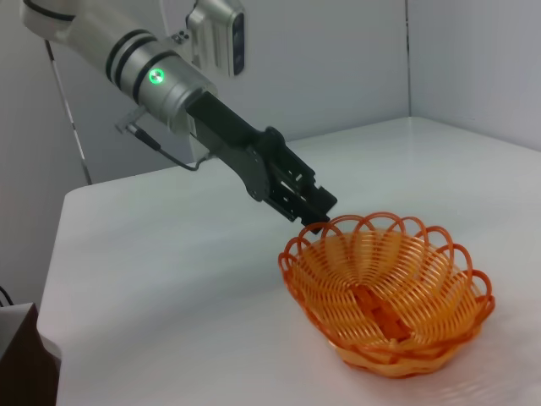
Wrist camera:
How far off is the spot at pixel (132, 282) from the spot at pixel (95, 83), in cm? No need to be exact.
That's roughly 52 centimeters.

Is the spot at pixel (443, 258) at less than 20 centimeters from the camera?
no

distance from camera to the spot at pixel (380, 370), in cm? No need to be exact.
Estimated at 28 centimeters.

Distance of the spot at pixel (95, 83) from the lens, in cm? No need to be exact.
The depth is 86 centimeters.

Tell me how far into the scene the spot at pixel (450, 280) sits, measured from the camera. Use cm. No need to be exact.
Depth: 34 centimeters.

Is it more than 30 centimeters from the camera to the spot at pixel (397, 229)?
yes

